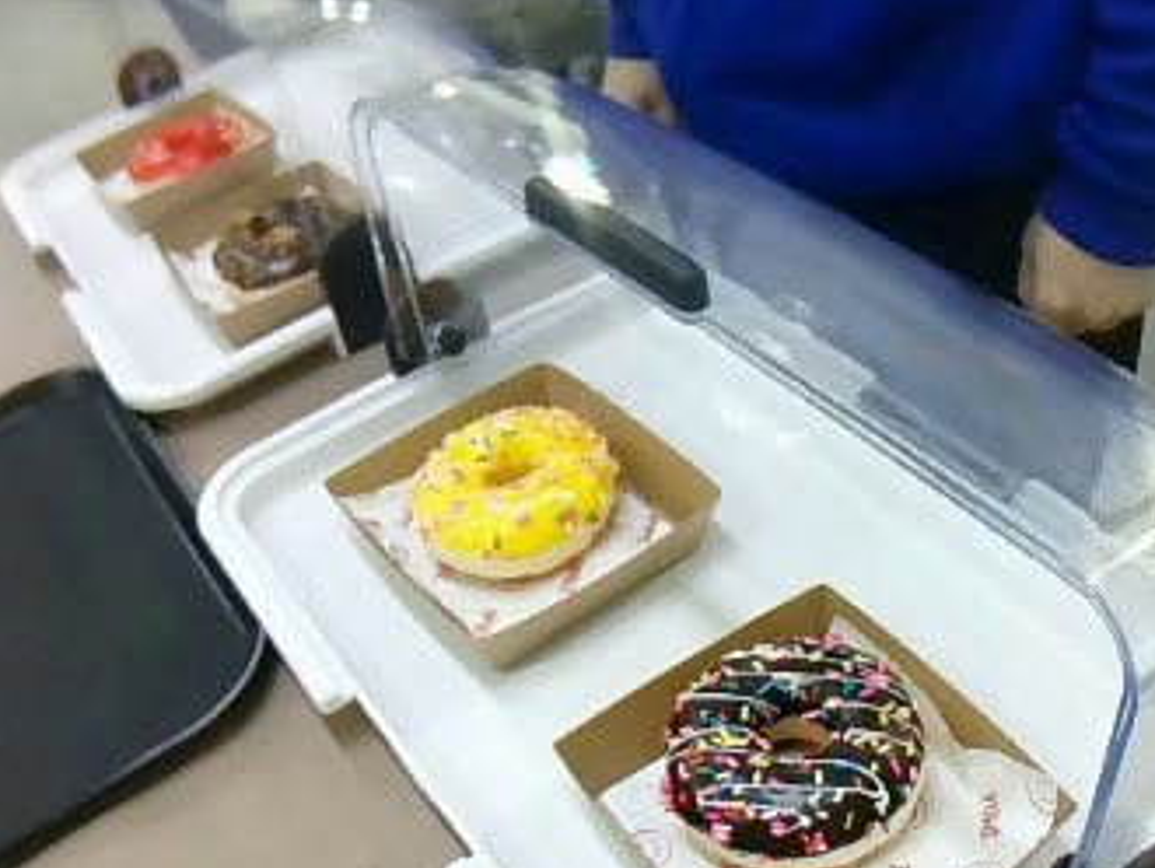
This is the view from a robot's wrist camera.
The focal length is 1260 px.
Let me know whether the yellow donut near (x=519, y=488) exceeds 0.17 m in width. no
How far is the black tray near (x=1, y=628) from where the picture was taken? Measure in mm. 582 mm
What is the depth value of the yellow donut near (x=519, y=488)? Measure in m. 0.554 m
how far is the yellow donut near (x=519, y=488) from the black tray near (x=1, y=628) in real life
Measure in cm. 28.2 cm
